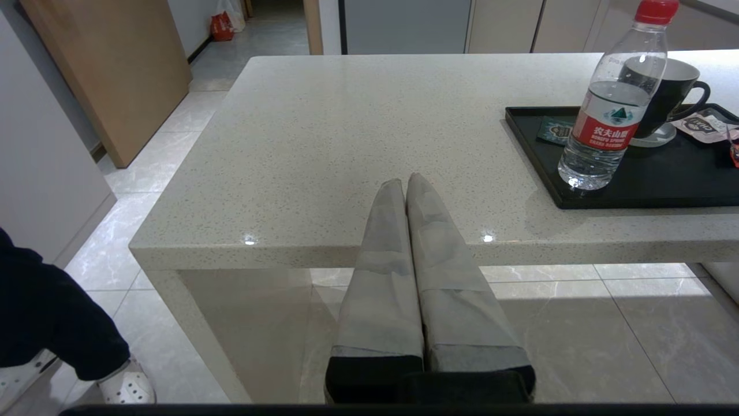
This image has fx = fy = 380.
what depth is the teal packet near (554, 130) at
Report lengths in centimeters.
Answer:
60.8 centimeters.
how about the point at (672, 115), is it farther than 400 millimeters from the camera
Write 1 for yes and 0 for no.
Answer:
1
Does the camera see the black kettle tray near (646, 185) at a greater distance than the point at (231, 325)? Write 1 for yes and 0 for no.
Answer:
0
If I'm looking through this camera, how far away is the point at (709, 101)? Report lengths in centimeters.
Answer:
68.8 centimeters.
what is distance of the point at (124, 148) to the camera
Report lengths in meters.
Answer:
2.270 meters.
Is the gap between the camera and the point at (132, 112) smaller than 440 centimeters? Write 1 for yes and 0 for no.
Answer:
1
